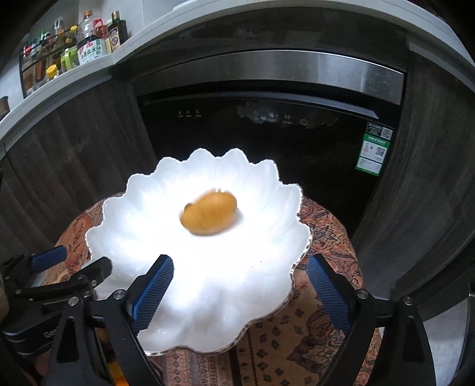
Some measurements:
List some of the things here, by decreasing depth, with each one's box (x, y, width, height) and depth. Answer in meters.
1. yellow potato: [180, 190, 57, 45]; 0.235 m
2. white scalloped bowl: [86, 149, 225, 206]; 0.198 m

